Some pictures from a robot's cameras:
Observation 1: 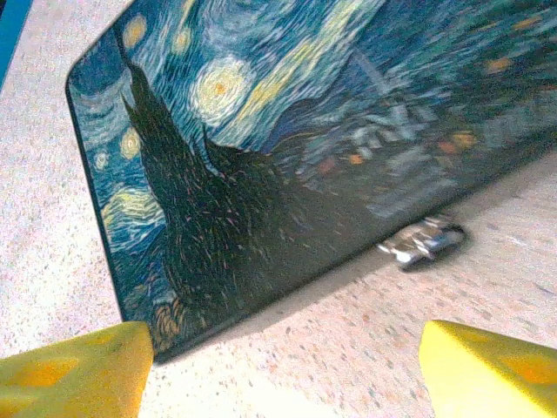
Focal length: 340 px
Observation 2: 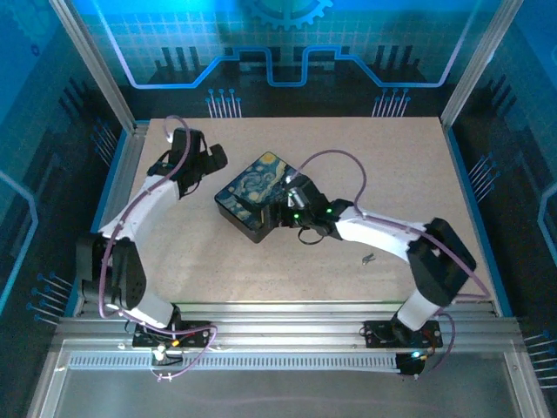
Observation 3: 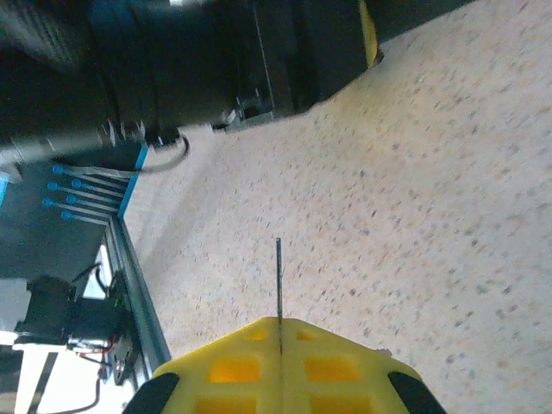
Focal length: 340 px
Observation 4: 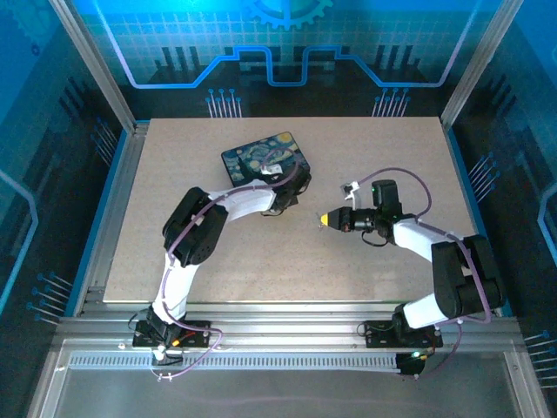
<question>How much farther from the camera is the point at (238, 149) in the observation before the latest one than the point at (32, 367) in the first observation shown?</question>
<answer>11.3in</answer>
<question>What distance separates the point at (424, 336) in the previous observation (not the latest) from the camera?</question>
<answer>Approximately 6.4in</answer>
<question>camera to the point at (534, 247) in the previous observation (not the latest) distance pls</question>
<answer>Approximately 5.4in</answer>
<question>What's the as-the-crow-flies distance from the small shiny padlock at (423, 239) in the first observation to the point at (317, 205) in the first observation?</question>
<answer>Approximately 1.5in</answer>
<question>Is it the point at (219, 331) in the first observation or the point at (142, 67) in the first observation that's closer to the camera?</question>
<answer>The point at (219, 331) in the first observation</answer>
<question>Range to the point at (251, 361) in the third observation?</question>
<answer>Approximately 2.8in</answer>
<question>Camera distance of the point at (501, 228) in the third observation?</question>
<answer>Approximately 5.8in</answer>
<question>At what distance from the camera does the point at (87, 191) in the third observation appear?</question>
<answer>Approximately 28.3in</answer>
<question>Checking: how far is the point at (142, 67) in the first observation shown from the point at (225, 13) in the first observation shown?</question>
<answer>Approximately 2.0in</answer>
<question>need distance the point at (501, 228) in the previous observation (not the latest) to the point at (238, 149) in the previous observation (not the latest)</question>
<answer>Approximately 10.4in</answer>
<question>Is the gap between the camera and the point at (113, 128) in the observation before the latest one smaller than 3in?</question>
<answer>No</answer>
